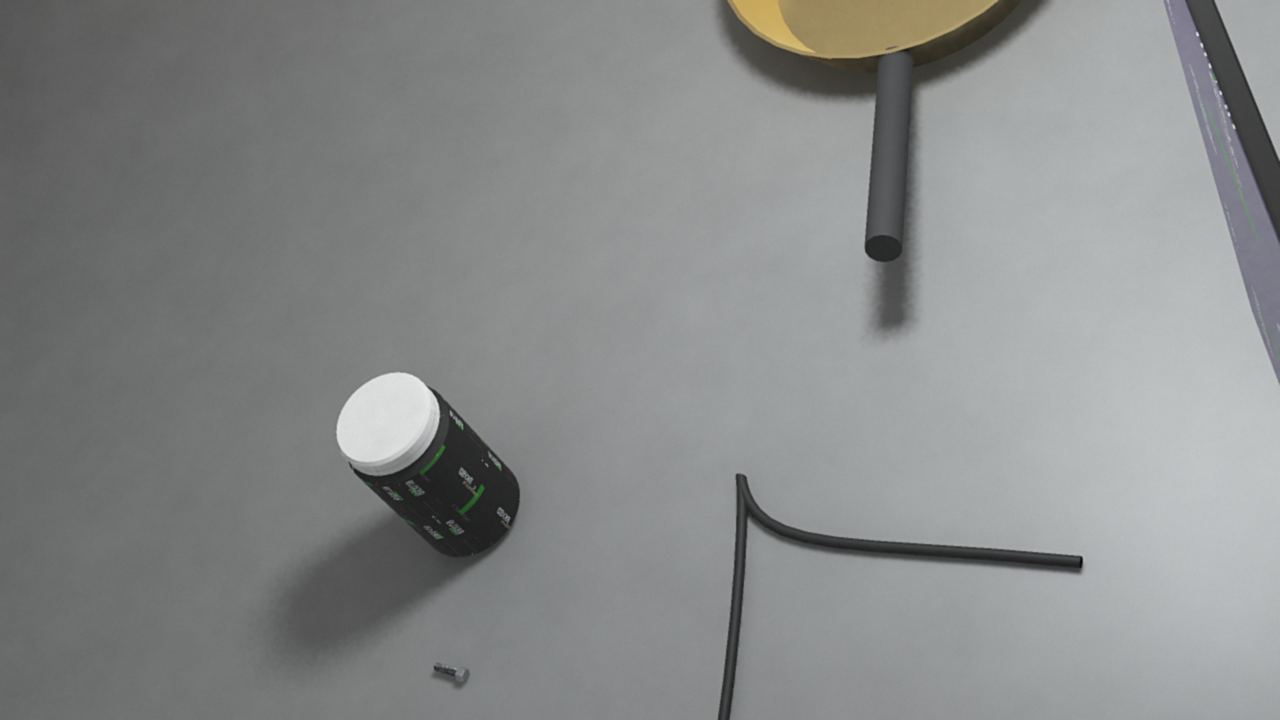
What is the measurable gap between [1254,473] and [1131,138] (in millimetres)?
243

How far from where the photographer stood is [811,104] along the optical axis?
1.310m

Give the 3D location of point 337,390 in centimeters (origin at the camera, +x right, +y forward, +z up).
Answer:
(-20.5, 134.4, -2.1)

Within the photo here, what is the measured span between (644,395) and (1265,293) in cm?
51.7

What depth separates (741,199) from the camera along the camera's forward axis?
1291 mm

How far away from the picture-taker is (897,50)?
4.080 feet

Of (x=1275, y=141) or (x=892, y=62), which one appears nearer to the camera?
(x=1275, y=141)

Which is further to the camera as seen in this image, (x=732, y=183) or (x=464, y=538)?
(x=732, y=183)

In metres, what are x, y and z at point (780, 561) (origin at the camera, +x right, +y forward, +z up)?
(0.081, 1.136, -0.115)

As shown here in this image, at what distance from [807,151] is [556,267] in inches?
7.23

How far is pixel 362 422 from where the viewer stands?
115.3 cm

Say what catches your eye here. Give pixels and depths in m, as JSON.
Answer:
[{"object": "bolt", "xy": [452, 671], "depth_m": 1.179}]

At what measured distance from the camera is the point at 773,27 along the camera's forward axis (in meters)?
1.333

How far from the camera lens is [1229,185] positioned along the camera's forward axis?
0.778 metres

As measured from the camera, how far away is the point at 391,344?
53.03 inches

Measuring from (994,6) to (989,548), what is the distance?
361mm

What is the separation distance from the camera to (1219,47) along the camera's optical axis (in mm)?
636

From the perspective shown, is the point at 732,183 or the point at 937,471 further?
the point at 732,183
